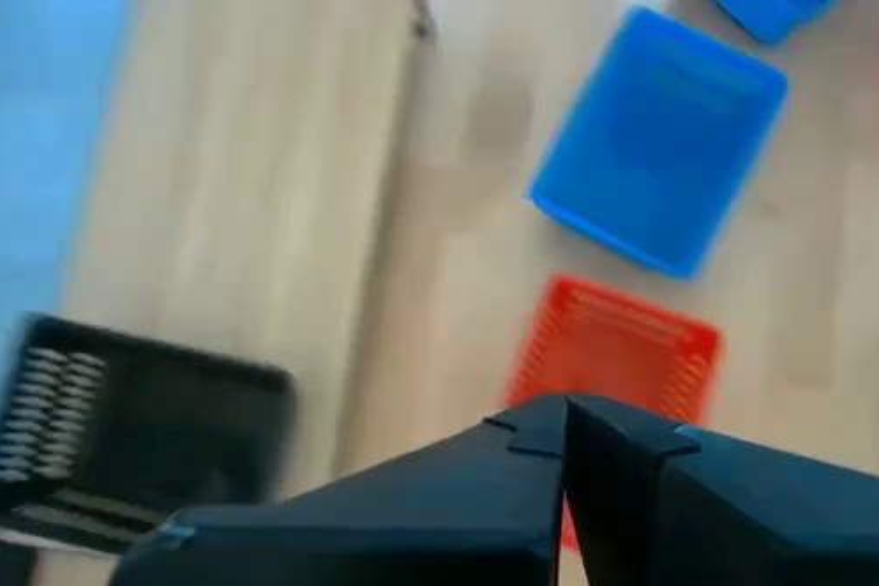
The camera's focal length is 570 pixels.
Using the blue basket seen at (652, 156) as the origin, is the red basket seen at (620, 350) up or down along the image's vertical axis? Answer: down
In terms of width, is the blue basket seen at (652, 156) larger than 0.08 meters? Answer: yes
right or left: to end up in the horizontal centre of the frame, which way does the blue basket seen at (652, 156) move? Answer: left
